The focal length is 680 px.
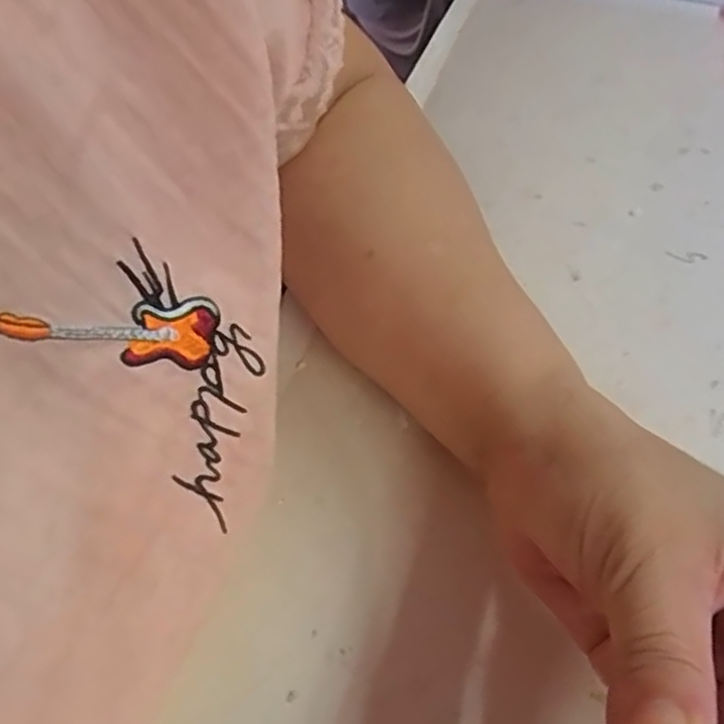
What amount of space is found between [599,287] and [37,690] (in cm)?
26.0

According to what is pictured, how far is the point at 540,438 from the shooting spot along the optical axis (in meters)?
0.19

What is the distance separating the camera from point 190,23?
0.19 metres

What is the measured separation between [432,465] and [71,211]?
14.6 centimetres

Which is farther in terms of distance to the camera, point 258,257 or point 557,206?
point 557,206

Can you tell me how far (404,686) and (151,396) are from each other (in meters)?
0.12

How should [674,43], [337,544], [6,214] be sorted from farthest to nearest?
[674,43] > [337,544] > [6,214]

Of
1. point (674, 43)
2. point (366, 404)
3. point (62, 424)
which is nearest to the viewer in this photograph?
point (62, 424)

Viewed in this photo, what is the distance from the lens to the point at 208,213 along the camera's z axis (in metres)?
0.21

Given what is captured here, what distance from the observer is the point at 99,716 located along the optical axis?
0.19 meters

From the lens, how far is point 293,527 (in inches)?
9.78

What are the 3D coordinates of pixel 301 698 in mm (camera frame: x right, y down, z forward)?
(-17, 104, 213)

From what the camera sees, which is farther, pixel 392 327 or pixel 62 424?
pixel 392 327

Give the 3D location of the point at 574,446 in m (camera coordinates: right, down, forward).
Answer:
(0.060, 0.024, 0.182)

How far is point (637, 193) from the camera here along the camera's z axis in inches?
14.02

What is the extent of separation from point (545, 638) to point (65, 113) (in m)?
0.20

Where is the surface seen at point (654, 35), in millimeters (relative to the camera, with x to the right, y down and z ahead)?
(211, -235, 466)

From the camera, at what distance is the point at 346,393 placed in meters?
0.29

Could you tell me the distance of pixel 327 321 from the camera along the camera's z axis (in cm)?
27.5

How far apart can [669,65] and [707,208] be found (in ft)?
0.52

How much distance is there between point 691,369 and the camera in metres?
0.28

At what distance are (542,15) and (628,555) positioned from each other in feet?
1.49

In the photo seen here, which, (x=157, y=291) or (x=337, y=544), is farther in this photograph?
(x=337, y=544)
